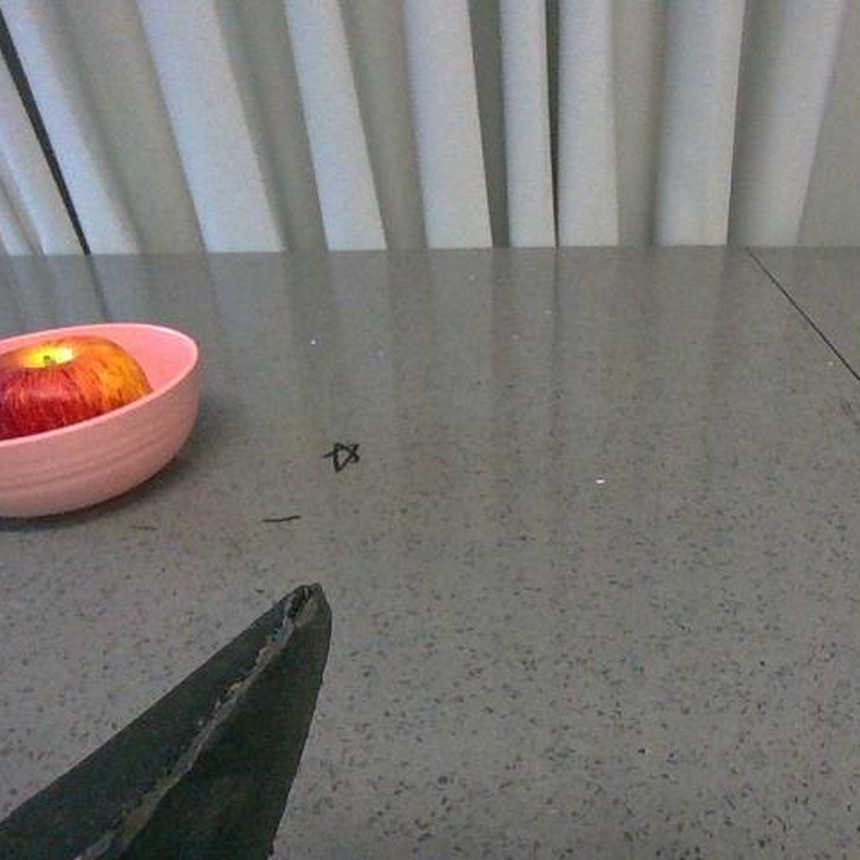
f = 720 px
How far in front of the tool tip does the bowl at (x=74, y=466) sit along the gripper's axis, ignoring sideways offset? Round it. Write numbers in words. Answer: seven inches
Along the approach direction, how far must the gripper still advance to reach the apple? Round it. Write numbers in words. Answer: nine inches
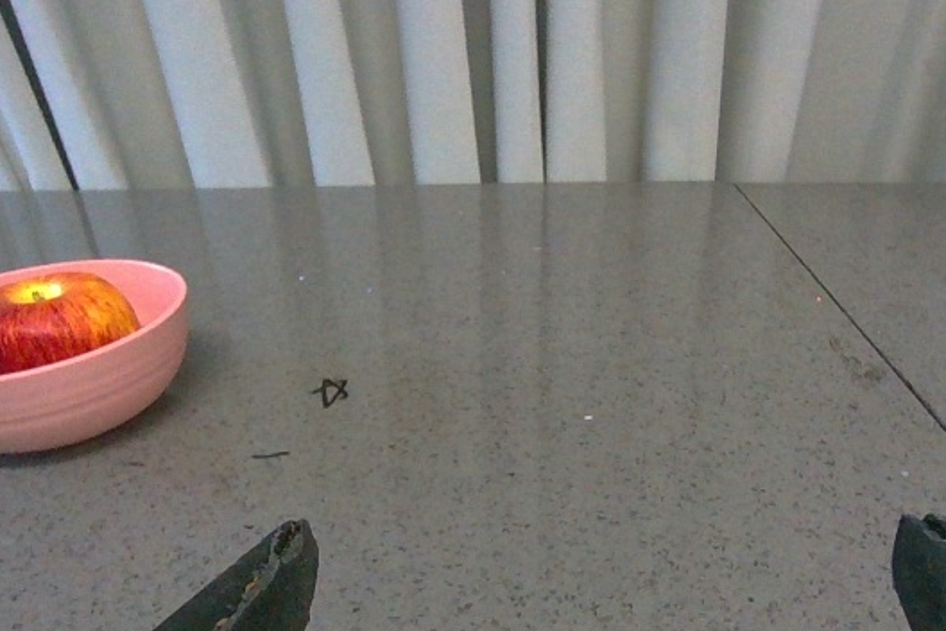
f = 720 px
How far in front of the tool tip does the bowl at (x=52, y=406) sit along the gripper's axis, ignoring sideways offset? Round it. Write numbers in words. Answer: seven inches
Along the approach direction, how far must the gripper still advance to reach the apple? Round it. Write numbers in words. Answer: nine inches
